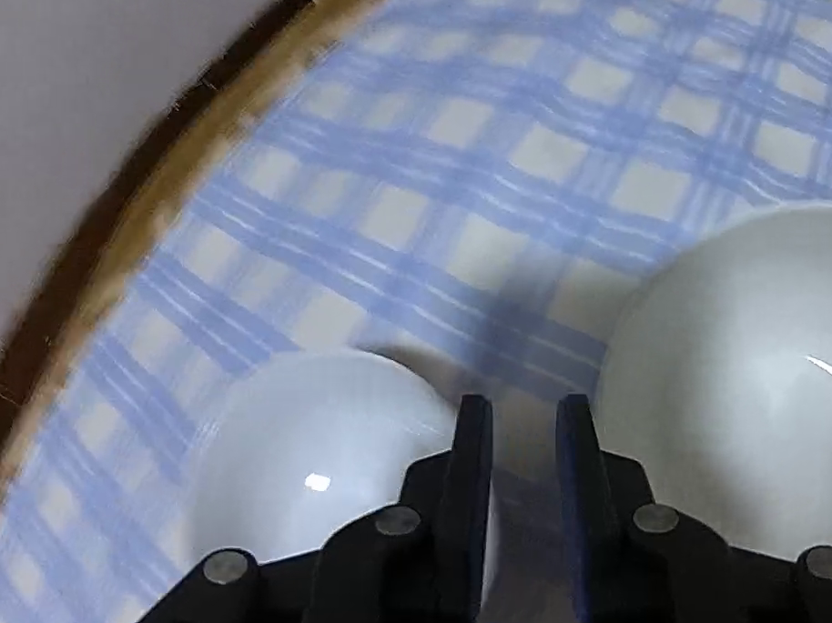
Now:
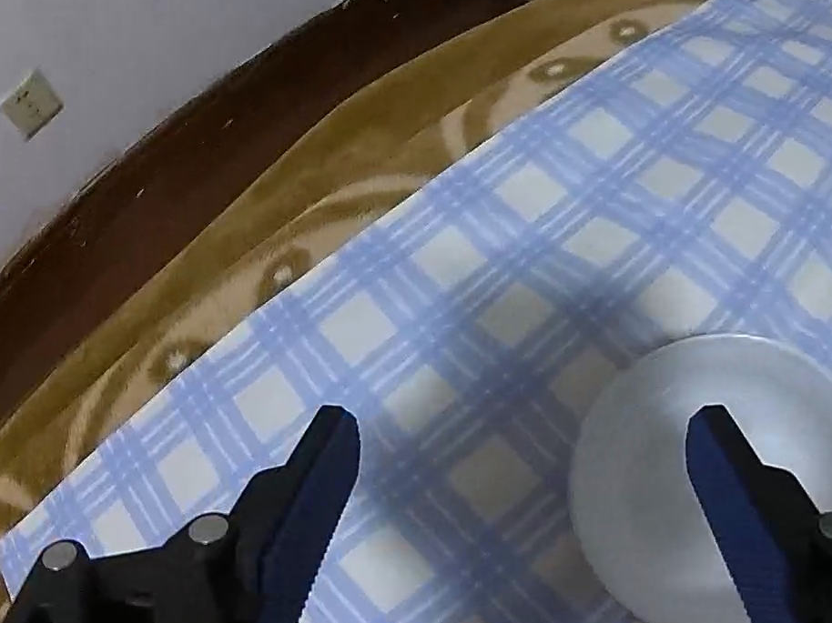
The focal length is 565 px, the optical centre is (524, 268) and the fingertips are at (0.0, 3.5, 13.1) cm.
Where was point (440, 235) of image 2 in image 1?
[145, 320]
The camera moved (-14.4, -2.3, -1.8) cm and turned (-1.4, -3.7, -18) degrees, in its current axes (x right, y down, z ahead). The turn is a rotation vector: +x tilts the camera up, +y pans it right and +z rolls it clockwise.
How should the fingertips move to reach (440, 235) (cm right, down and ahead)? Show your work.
Match in image 1: (145, 320)
Lens distortion: too large to triangulate
Depth ≈ 28.7 cm
Right of the camera = (x − centre x) × depth / focal length = (440 − 524) × 28.7 / 565 = -4.3 cm
Down from the camera = (y − centre y) × depth / focal length = (235 − 268) × 28.7 / 565 = -1.7 cm
Offset = (right, down, depth) − fingertips = (-4.3, -1.7, 28.7) − (0.0, 3.5, 13.1) = (-4.3, -5.2, 15.6) cm
If I closed now, would that point be between the fingertips? no
